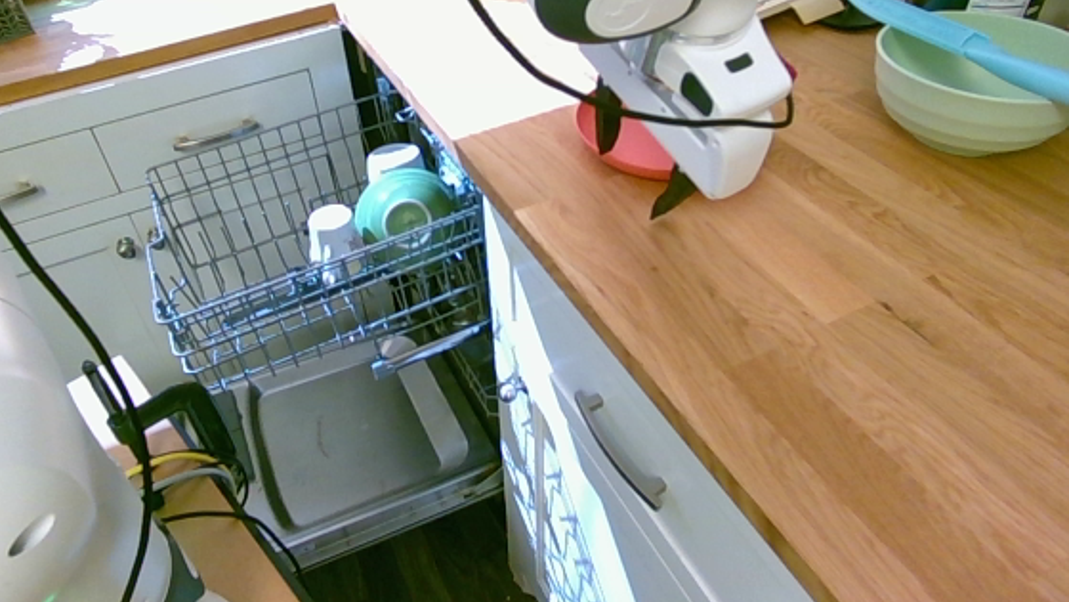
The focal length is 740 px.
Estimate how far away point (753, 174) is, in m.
0.555
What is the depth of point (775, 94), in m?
0.506
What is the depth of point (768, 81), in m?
0.506
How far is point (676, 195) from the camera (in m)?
0.627
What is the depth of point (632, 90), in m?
0.610
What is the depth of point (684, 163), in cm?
58.3
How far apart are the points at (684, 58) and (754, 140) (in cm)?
8.0
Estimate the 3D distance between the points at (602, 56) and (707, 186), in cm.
14.8
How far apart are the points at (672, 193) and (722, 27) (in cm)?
17.1
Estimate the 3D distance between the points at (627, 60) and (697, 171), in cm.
10.8
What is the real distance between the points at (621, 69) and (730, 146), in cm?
13.2
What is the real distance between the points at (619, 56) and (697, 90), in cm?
11.5
